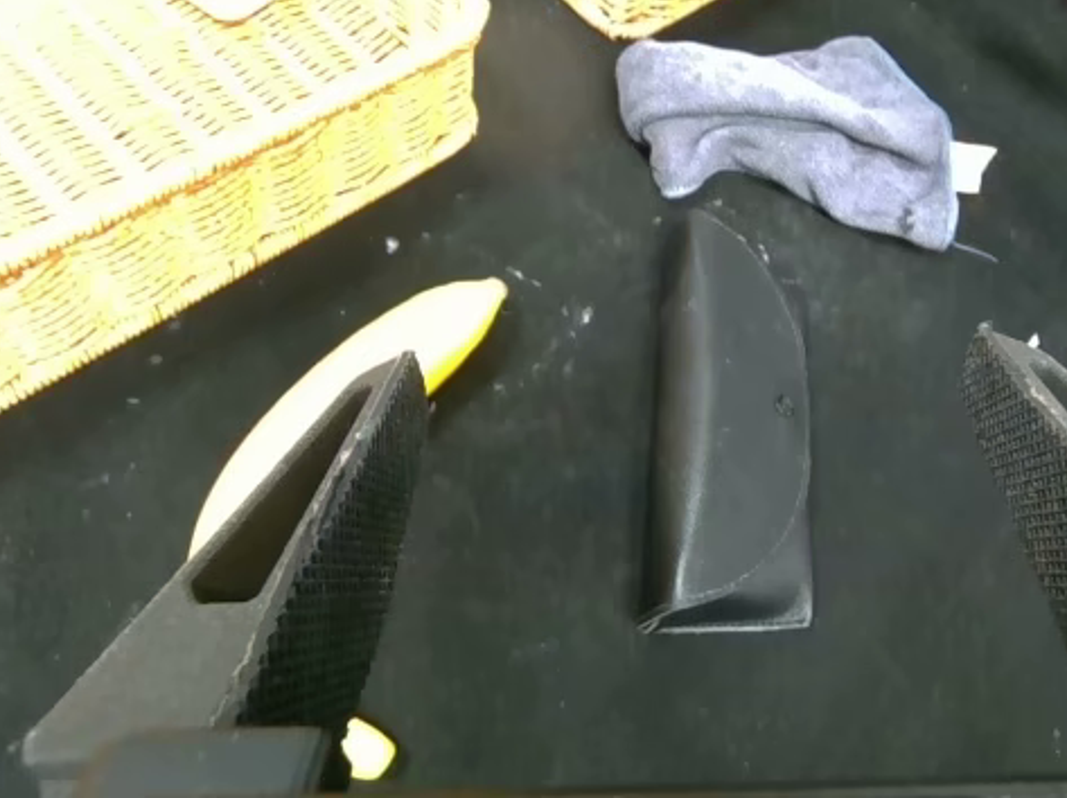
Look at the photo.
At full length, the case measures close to 15.9 cm.
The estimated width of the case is 6.2 cm.
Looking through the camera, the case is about 27.9 cm away.
